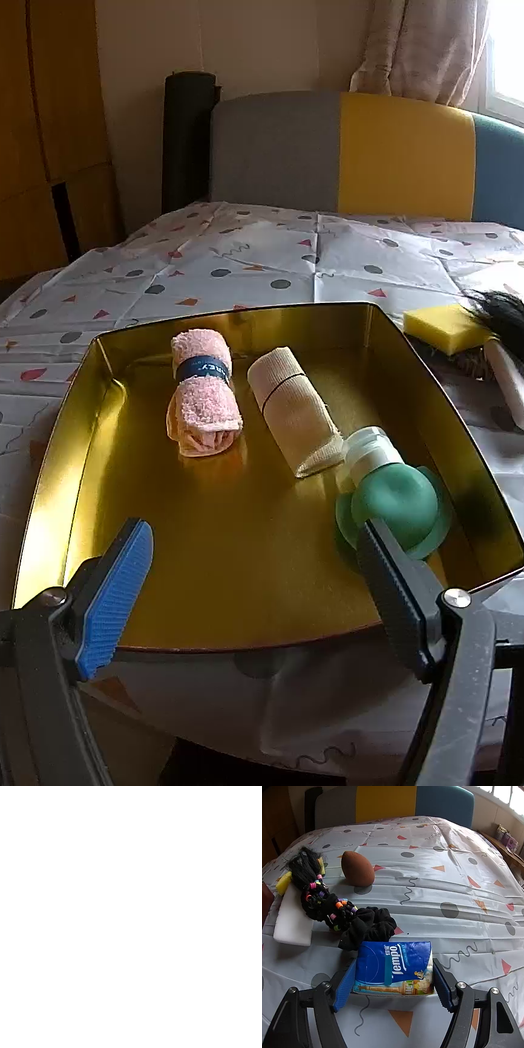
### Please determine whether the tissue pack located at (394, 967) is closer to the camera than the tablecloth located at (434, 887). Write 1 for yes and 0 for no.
1

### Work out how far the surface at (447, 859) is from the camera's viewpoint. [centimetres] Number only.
25.1

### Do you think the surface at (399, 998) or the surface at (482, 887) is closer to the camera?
surface at (399, 998)

